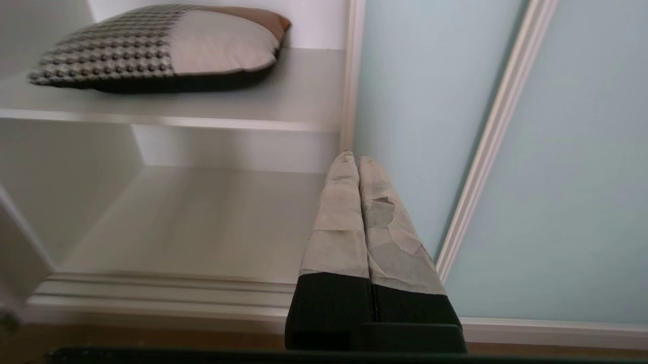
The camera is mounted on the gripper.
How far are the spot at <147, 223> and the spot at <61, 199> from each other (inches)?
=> Roughly 8 in.
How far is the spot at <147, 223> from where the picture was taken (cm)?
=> Roughly 94 cm.
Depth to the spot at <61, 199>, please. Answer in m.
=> Roughly 0.81 m.
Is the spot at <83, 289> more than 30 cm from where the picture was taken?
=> Yes.
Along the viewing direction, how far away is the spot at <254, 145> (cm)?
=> Roughly 106 cm.
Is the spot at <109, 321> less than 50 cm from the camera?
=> No.
